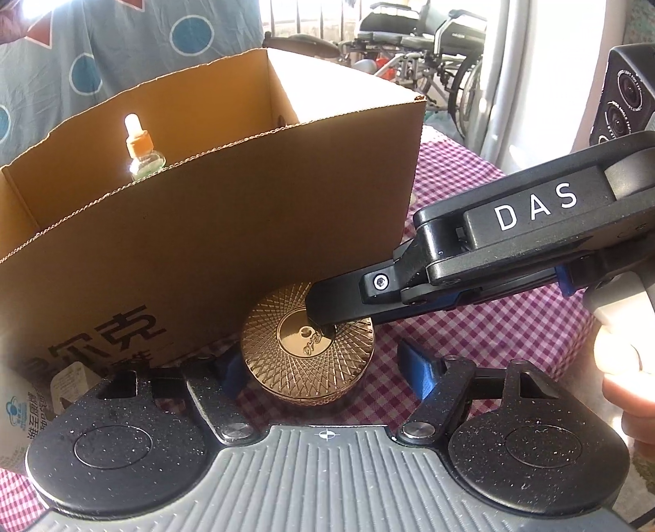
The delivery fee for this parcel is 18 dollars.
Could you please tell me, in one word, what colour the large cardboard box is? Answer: Brown
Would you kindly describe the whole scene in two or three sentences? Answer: A black gripper device marked "DAS" is positioned over a table covered with a checked cloth, near a round, gold-coloured patterned object. Behind that object is an open cardboard box, with a small dropper bottle visible at its far side. A wheelchair stands in the background, and part of a hand is visible at the right edge.
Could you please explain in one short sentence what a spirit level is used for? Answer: A spirit level is used to check whether a surface is perfectly horizontal or vertical.
Camera-to-dropper bottle near [141, 154] range in centimeters? Digits only. Answer: 18
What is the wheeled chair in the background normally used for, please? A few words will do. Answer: Helping people with limited mobility move around
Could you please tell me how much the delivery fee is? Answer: 18 dollars
